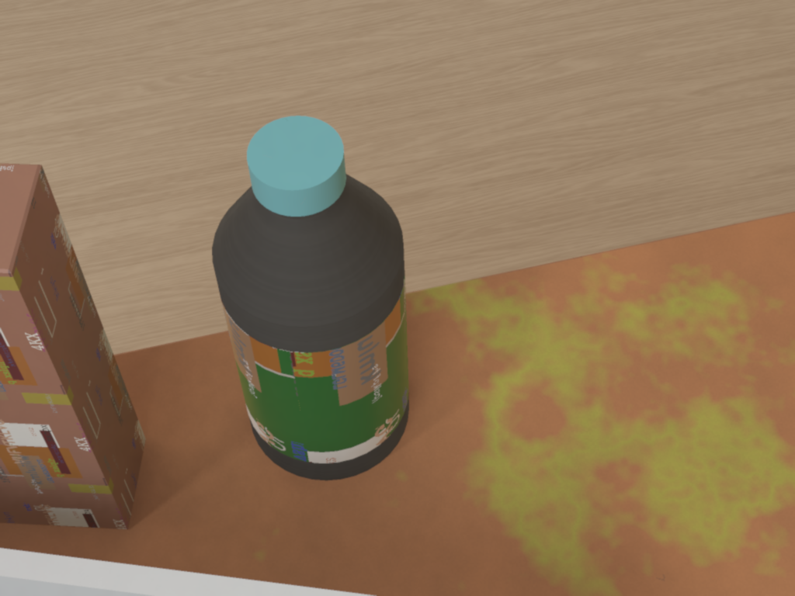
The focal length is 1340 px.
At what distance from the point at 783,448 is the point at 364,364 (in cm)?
18.1

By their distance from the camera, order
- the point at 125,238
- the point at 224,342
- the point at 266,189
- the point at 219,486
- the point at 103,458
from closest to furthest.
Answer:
the point at 266,189
the point at 103,458
the point at 219,486
the point at 224,342
the point at 125,238

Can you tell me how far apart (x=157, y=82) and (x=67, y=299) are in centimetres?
112.6

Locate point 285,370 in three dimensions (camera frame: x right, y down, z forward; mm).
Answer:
(-39, 25, 461)

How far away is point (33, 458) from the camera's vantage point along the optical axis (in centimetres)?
47.1

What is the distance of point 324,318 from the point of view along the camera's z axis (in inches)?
17.12

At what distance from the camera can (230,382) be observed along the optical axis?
55.4cm

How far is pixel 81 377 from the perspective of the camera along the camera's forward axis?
44.6cm

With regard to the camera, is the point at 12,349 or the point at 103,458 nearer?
the point at 12,349

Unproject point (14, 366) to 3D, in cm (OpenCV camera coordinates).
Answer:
(-12.0, 2.1, 41.9)

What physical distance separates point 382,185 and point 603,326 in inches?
34.46

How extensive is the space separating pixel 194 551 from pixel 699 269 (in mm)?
245

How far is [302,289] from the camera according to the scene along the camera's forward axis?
0.430m

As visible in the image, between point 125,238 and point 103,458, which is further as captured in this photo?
point 125,238

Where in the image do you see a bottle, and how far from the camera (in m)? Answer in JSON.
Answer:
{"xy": [315, 305], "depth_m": 0.433}

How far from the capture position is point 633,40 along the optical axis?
5.034 feet

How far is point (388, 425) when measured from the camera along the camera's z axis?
0.514 meters

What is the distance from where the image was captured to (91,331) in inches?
17.95
